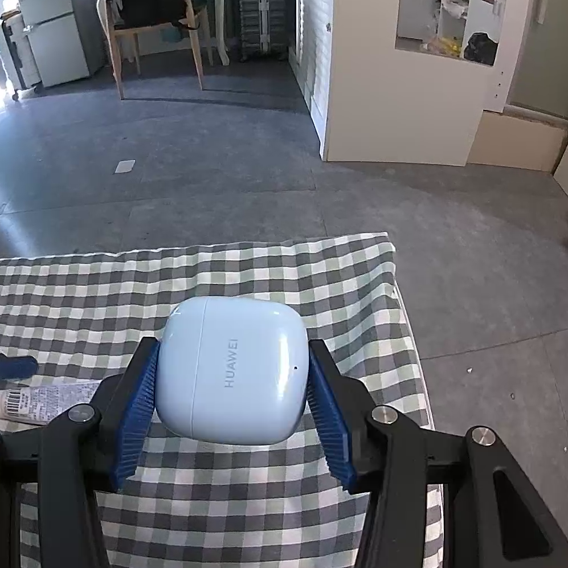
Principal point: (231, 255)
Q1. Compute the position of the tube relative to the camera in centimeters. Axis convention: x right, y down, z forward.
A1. (-11.8, 9.1, 18.6)

